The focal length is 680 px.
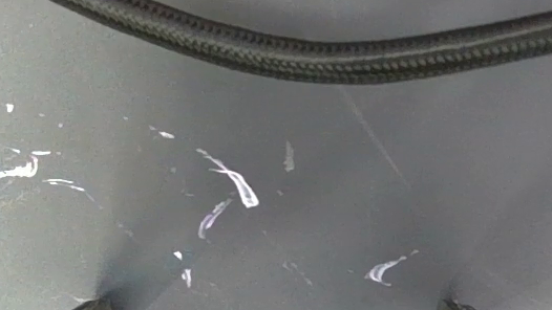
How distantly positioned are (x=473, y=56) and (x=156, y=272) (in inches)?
3.11

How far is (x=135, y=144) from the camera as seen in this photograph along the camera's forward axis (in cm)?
13.1

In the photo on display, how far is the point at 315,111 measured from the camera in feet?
0.419

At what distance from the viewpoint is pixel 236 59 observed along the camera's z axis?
0.396ft

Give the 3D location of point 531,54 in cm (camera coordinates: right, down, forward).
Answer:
(4.5, -1.7, 12.0)

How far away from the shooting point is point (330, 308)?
0.151m

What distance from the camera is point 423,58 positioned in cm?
12.1

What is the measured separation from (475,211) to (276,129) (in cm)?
4.5

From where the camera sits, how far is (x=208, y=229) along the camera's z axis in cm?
14.1

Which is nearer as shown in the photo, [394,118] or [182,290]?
[394,118]

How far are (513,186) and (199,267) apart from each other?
0.068 meters

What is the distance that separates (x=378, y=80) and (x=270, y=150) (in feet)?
0.080

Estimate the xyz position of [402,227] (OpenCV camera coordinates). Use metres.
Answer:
(0.026, 0.015, 0.140)

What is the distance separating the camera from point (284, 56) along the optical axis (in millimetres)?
121

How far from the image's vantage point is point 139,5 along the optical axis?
117 millimetres

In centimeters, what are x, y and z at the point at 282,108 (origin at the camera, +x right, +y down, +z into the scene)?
(0.1, -0.8, 12.8)

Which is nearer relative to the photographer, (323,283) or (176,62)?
(176,62)

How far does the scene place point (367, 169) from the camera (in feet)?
0.438

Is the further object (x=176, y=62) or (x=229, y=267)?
(x=229, y=267)

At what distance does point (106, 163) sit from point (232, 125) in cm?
2.6

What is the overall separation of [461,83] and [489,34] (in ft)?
0.033
